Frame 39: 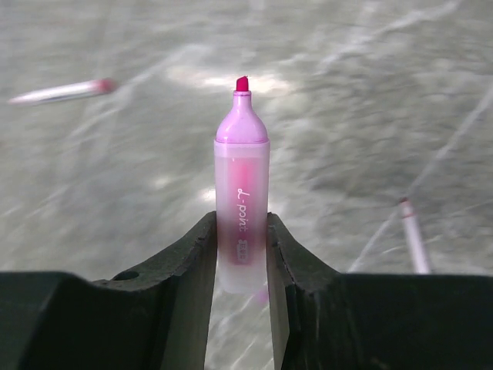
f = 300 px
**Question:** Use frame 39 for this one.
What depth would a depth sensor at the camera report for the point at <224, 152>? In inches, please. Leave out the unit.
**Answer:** 4.9

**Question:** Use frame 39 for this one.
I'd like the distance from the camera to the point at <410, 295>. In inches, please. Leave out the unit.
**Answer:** 1.3

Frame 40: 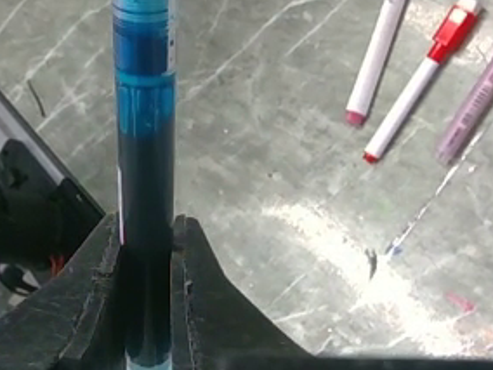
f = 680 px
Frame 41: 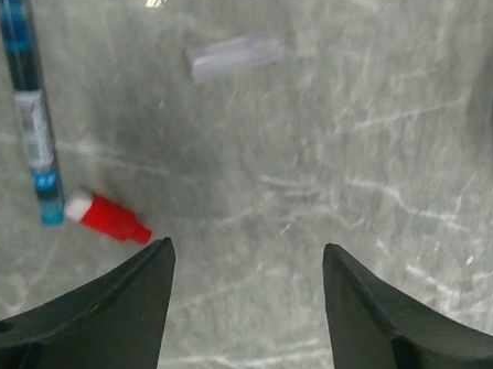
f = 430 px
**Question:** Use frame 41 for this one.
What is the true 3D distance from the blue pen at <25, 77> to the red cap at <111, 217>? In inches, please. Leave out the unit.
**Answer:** 2.7

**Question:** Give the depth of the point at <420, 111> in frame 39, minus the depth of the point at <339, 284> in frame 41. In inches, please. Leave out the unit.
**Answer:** 4.4

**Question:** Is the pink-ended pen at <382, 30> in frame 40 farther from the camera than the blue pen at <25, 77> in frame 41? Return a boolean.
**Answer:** true

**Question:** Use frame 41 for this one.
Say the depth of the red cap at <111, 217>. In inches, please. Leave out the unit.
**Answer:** 7.8

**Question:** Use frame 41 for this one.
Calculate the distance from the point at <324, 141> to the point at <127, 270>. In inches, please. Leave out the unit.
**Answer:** 5.9

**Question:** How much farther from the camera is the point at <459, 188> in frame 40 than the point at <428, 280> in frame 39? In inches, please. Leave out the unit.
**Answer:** 14.6

